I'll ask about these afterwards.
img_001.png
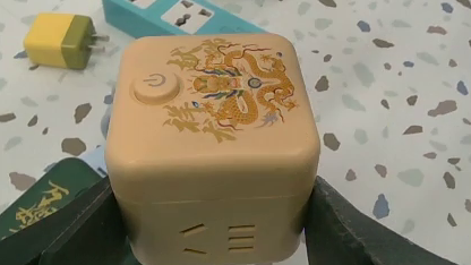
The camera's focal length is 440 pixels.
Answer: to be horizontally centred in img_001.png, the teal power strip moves right.
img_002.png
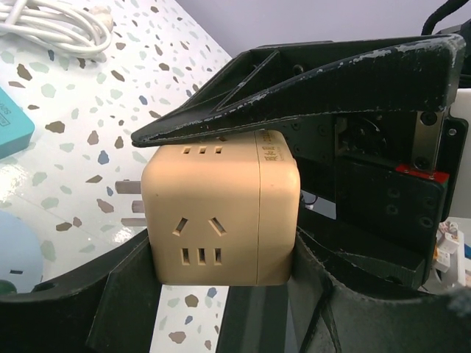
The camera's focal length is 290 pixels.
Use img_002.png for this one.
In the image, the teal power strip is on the left.
